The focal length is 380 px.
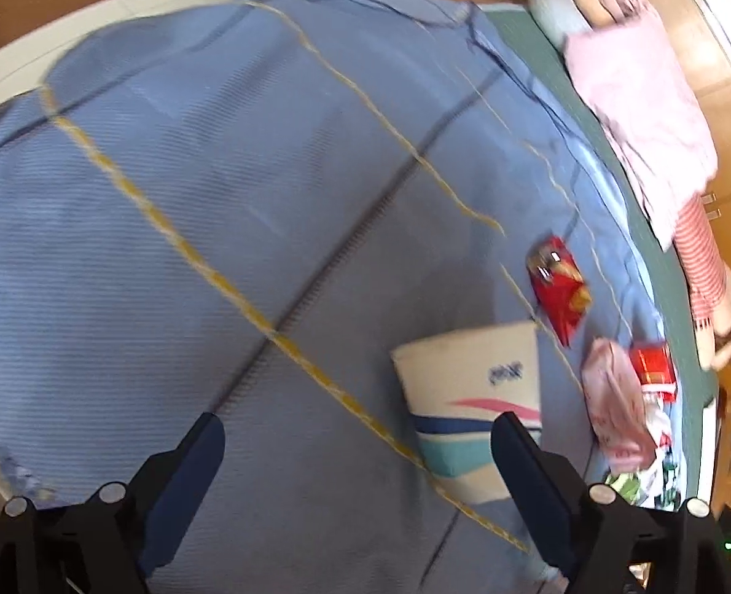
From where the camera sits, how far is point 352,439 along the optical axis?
175 millimetres

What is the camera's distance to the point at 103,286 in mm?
128

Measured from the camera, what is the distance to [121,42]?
5.86 inches

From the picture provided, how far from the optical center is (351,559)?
159 millimetres

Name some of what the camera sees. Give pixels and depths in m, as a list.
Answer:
- pink bag (617,406): 0.291 m
- paper cup (470,400): 0.165 m
- red snack wrapper (559,287): 0.272 m
- blue bedcover (155,228): 0.144 m

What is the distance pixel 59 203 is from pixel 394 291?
0.578ft

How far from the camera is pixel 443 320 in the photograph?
0.736 ft

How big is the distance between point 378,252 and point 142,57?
0.183 metres

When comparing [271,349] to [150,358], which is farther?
[271,349]

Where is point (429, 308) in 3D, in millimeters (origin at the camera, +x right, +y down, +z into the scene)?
(38, 7, 220)

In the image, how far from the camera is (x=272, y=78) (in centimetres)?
19.4

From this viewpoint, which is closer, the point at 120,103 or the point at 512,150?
the point at 120,103

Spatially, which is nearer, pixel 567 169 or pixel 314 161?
pixel 314 161

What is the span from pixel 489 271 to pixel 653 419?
282 mm

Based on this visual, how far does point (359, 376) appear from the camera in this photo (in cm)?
18.5

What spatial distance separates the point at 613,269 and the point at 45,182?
1.815ft

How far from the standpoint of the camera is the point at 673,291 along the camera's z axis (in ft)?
2.236

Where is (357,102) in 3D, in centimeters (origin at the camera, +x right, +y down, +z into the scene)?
(-0.4, -12.9, 22.7)
